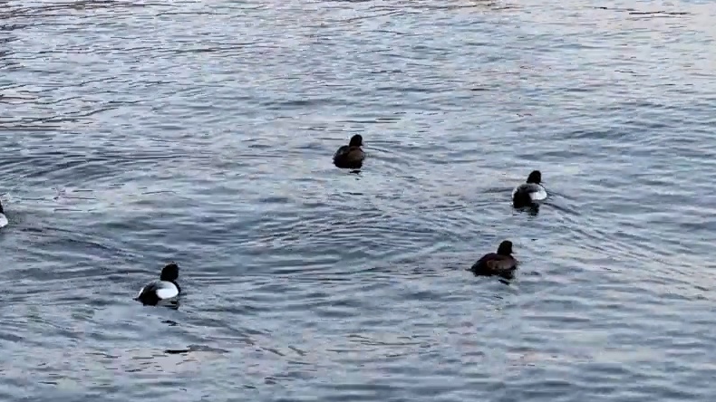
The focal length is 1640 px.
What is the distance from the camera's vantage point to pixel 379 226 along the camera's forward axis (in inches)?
1004

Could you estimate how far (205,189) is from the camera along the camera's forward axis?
27322mm

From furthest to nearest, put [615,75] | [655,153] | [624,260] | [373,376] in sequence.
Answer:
[615,75]
[655,153]
[624,260]
[373,376]

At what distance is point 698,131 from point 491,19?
33.2ft

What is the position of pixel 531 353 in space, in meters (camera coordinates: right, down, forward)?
(2.24, 1.97, 21.26)

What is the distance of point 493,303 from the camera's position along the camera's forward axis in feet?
74.7

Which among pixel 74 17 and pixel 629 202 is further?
pixel 74 17

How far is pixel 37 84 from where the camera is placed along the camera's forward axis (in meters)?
34.2

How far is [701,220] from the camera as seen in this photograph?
2654cm

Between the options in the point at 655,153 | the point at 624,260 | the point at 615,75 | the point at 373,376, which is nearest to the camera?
the point at 373,376

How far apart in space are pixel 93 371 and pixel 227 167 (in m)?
8.95

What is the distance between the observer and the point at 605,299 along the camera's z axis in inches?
908

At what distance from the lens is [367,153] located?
29.4 meters

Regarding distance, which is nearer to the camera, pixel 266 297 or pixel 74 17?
pixel 266 297

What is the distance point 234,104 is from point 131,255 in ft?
30.3

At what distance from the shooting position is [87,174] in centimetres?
2793

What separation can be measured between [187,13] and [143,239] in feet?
55.7

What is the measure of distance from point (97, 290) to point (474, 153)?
9343mm

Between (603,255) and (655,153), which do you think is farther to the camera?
(655,153)

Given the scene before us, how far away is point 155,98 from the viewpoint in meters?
33.2

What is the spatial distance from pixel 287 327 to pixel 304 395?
209 centimetres

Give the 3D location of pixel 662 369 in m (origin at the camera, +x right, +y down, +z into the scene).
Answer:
(3.87, 2.14, 20.96)

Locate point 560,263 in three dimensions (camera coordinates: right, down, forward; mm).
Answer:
(3016, 937, 24516)
